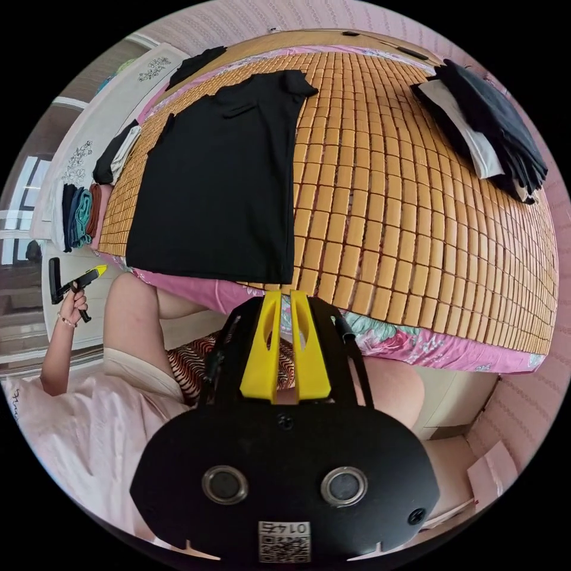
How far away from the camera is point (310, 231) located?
0.664 ft

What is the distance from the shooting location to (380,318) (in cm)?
18.2

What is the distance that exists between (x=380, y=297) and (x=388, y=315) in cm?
2.5

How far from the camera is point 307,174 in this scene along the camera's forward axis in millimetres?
198

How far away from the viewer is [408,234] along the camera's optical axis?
16.7 centimetres

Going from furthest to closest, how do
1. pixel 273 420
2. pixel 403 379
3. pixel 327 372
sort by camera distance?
pixel 403 379 → pixel 327 372 → pixel 273 420

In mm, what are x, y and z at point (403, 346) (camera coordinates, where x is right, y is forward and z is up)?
(155, 182, -73)

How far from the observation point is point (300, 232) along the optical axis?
0.20 meters

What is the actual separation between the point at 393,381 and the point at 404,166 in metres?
0.29

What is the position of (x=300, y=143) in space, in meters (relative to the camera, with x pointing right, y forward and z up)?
(0.022, 0.196, 0.227)

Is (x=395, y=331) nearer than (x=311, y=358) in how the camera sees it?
No

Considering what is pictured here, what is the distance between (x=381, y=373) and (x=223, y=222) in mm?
309

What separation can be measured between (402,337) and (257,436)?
0.21 m

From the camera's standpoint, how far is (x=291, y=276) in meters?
0.21

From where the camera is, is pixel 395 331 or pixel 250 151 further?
pixel 250 151

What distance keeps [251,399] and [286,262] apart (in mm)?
168

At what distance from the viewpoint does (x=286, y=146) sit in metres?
0.20

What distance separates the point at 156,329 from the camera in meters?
0.36

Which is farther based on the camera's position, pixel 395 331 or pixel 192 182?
pixel 192 182

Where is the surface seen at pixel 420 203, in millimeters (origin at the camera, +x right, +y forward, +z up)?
(176, 158, 115)

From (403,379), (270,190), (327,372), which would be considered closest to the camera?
(327,372)

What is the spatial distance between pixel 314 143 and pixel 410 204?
0.16m

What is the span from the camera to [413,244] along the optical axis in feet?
0.55
